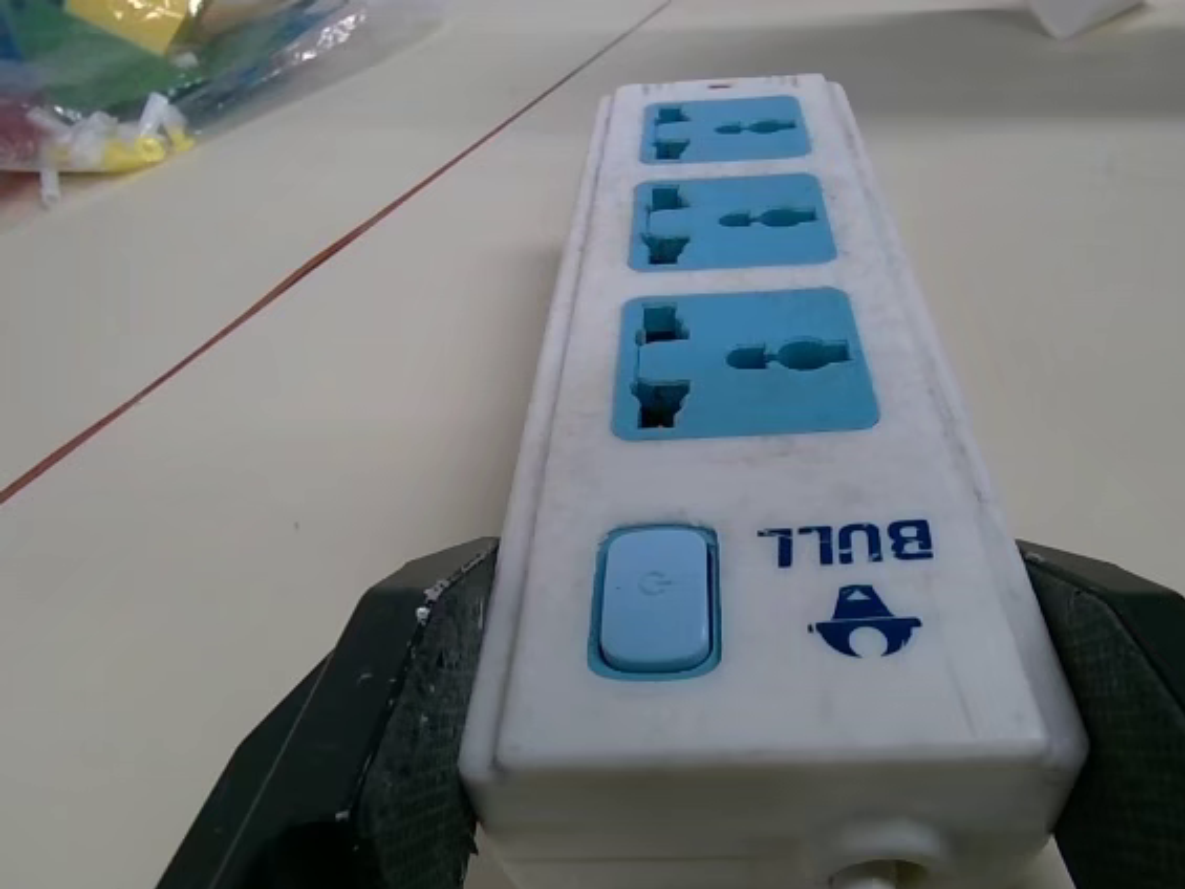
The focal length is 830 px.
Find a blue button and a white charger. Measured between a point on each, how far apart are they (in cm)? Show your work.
Blue button: at (659, 567), depth ≈ 8.5 cm
White charger: at (770, 680), depth ≈ 7.6 cm
Gap in the image plane ≈ 1.4 cm
Depth gap = 8.5 − 7.6 = 0.9 cm
Distance = √(gap in the image plane² + depth gap²) = √(1.4² + 0.9²) = 1.7 cm
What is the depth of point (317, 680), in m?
0.067
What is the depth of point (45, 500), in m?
0.153
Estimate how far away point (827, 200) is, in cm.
14.4
